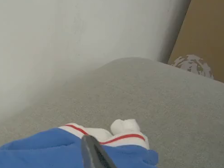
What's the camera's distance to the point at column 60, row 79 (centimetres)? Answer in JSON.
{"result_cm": 59.5}
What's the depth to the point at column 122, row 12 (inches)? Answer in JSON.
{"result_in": 28.0}
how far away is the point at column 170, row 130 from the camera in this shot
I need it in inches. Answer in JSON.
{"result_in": 14.9}
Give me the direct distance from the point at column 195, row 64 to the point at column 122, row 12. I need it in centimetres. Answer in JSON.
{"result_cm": 48.2}
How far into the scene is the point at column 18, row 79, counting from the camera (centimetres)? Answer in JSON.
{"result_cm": 46.7}
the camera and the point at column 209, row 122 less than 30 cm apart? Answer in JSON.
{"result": false}
